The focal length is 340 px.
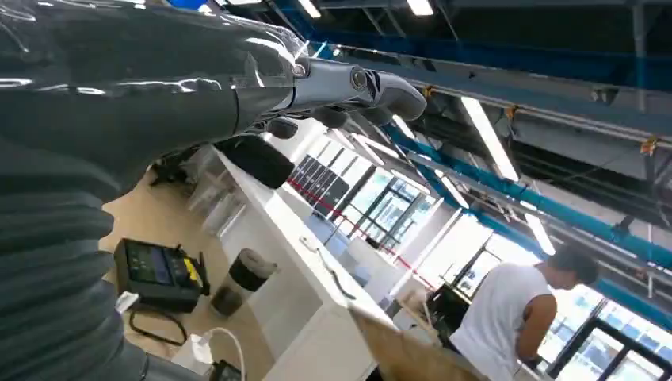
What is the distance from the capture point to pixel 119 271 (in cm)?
61.6

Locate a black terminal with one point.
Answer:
[158,269]
